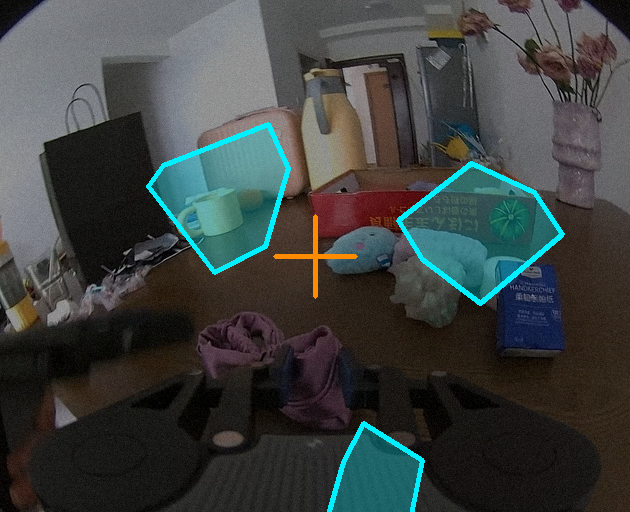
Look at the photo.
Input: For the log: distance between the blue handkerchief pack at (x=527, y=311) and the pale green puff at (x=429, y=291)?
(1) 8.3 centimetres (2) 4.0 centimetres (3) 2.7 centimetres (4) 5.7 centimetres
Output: 1
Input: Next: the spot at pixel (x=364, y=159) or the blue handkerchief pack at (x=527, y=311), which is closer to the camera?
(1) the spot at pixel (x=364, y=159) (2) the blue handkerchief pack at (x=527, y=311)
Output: 2
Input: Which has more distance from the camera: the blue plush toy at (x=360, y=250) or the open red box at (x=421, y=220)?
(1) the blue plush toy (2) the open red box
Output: 2
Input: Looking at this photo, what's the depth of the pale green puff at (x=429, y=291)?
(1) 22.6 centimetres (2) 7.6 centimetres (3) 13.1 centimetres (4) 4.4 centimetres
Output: 1
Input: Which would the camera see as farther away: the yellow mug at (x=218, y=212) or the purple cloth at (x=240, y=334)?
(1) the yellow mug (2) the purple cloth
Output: 1
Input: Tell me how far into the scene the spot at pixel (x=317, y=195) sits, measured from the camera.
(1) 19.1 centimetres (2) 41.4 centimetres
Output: 2
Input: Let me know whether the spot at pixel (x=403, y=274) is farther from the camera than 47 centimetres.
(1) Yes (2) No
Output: 2
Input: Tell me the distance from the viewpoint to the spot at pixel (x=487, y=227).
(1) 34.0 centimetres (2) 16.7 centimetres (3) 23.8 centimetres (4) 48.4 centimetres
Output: 1
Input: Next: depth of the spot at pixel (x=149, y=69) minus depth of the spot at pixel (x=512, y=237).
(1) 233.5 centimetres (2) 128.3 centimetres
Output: 1
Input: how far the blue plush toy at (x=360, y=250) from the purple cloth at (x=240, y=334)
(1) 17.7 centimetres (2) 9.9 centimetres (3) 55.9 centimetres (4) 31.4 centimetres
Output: 1
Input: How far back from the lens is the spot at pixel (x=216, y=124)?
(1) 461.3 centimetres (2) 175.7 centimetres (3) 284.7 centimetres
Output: 3
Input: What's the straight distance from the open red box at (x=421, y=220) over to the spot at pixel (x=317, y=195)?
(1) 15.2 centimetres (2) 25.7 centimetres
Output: 1
